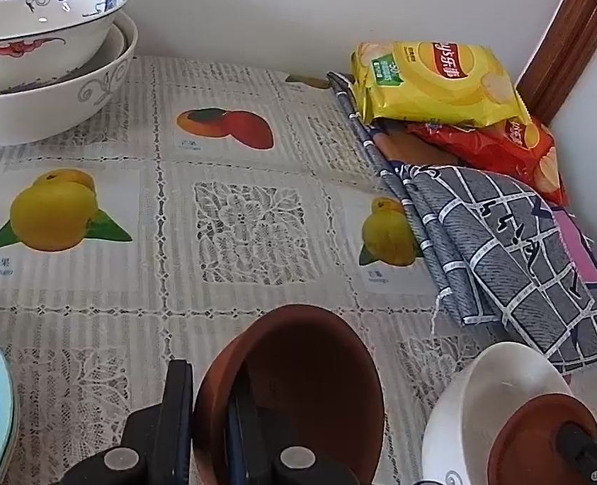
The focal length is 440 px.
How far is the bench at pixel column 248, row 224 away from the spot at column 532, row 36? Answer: Around 56.5 cm
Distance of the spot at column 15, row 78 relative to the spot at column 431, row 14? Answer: Around 47.5 cm
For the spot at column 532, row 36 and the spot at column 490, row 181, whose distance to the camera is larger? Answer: The spot at column 532, row 36
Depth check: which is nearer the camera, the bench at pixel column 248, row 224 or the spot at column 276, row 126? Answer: The bench at pixel column 248, row 224
